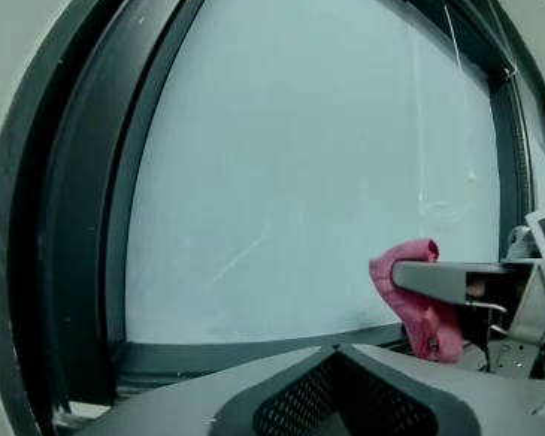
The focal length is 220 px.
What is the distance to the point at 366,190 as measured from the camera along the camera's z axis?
0.295 m

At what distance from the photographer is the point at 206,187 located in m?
0.238

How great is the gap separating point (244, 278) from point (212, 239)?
5.3 centimetres

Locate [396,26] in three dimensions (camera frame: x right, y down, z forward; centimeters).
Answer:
(23.8, -41.5, 34.5)

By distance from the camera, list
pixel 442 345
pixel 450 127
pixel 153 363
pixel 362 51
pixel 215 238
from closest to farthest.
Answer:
pixel 442 345, pixel 153 363, pixel 215 238, pixel 362 51, pixel 450 127

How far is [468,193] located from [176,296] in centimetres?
56.5

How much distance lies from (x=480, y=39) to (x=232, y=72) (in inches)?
26.01

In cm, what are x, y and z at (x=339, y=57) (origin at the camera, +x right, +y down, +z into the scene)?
(9.3, -25.1, 29.7)

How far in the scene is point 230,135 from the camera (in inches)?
9.76

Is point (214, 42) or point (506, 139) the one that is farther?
point (506, 139)

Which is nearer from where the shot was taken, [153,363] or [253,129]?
[153,363]

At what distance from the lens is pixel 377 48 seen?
1.056 feet

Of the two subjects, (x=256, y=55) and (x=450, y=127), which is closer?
(x=256, y=55)

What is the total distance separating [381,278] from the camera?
200 millimetres

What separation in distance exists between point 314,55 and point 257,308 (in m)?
0.346

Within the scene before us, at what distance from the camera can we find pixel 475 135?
409 mm

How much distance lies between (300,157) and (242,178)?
7.6 cm

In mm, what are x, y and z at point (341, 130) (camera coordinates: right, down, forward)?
(91, -122, 289)

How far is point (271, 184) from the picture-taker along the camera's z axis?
258mm

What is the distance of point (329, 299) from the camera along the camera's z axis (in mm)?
269

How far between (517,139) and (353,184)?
60.4cm

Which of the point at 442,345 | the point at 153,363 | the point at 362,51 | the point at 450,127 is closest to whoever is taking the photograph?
the point at 442,345

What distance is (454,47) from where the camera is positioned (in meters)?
0.418
